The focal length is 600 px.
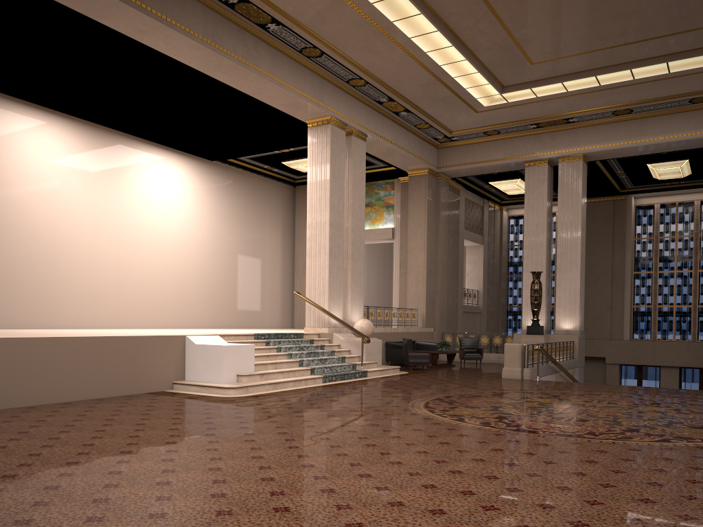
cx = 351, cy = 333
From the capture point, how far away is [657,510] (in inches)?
161

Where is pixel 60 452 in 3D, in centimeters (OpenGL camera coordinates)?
(-269, -111, -559)

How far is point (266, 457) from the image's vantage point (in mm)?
5512

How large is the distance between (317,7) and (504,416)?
8628 mm

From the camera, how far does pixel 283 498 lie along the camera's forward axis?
13.9 feet

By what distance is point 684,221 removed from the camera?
23105 millimetres

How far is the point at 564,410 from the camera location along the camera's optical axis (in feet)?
29.3

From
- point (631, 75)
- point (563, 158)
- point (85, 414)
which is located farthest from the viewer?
point (563, 158)

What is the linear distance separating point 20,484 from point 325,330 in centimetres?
1089

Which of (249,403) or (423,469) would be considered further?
(249,403)

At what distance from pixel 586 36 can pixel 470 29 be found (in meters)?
2.55

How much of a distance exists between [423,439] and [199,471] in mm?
2508

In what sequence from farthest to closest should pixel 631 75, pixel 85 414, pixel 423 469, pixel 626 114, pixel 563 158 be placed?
1. pixel 563 158
2. pixel 626 114
3. pixel 631 75
4. pixel 85 414
5. pixel 423 469

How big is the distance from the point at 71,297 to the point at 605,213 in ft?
64.3

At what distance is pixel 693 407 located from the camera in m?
9.44

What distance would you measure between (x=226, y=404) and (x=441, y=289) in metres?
13.0

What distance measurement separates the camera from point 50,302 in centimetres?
1488

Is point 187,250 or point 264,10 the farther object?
point 187,250

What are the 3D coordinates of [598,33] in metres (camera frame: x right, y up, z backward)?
(5.24, 6.34, -12.83)

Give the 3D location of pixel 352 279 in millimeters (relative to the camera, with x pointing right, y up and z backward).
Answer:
(27, 1420, -16110)

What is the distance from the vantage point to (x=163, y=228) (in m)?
17.8

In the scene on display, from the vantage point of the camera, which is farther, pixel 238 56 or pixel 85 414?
pixel 238 56

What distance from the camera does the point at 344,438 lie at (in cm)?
644
